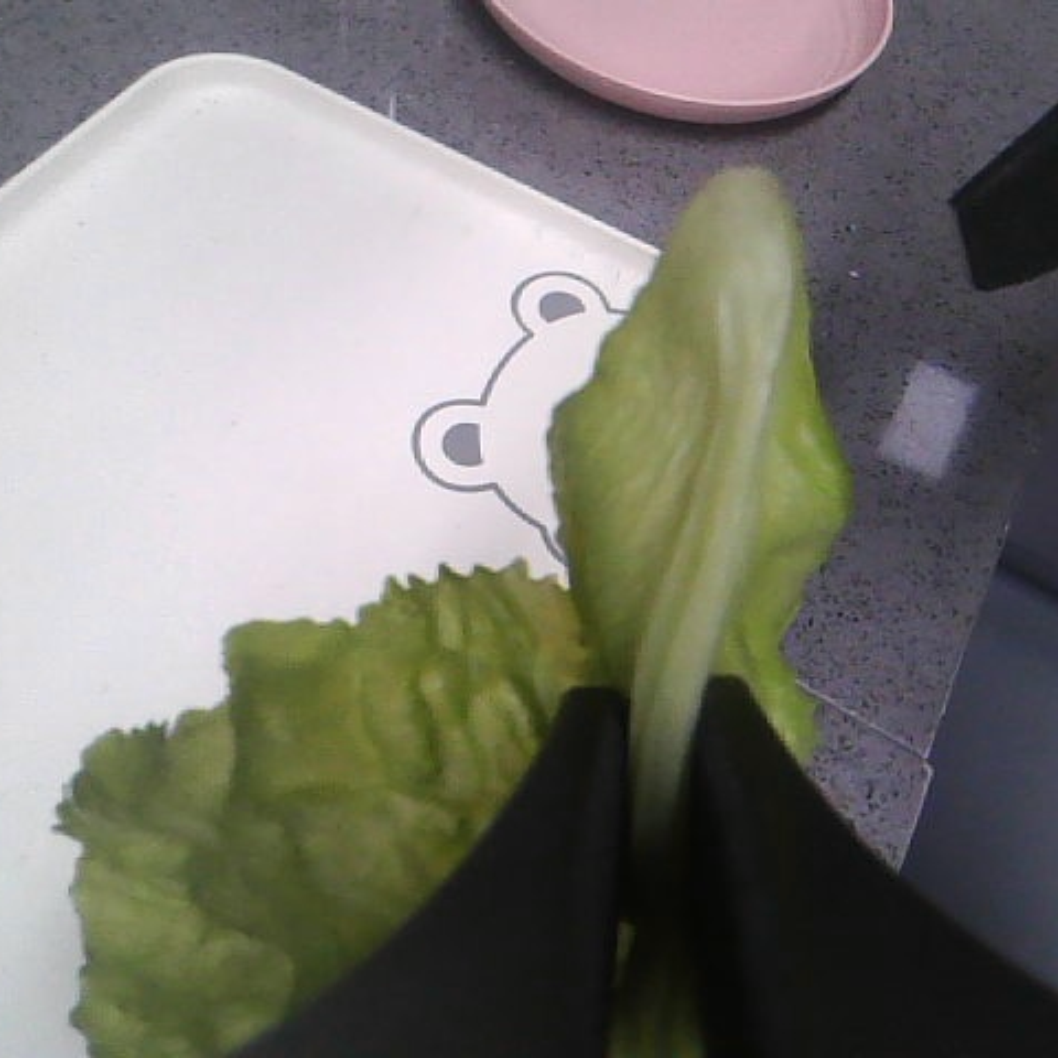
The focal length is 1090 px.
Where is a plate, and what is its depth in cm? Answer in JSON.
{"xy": [688, 60], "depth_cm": 47.9}
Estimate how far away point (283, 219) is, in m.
0.388
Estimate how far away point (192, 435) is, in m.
0.336
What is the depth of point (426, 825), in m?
0.118
